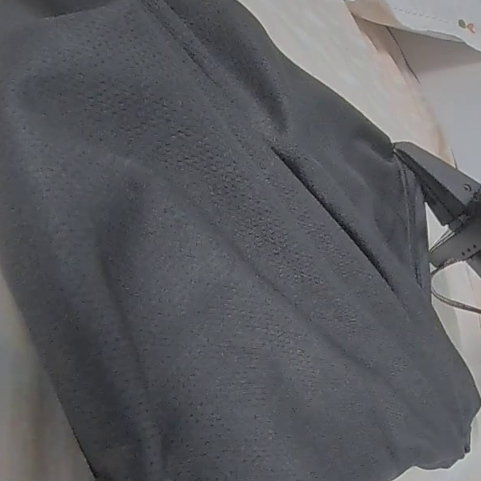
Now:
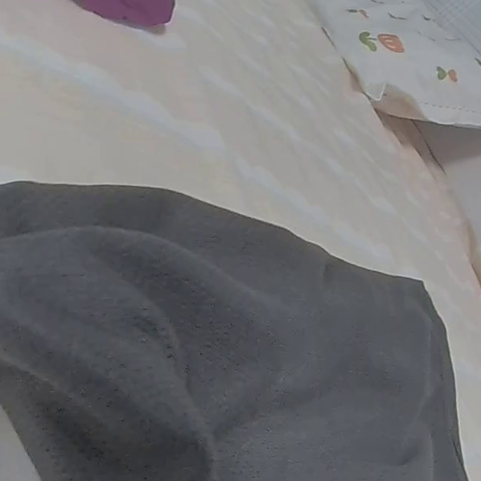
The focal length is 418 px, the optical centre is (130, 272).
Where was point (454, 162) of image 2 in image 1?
[428, 72]
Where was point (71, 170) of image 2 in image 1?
out of view
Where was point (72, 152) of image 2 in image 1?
out of view
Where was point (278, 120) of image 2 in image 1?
out of view
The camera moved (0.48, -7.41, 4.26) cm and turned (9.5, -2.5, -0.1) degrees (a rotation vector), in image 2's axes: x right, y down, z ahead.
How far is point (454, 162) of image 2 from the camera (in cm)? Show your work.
In image 1: (428, 72)
Lens distortion: too large to triangulate
Depth ≈ 68.6 cm
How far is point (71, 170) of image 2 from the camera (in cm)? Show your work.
In image 1: out of view, so can't triangulate
Depth ≈ 14.1 cm
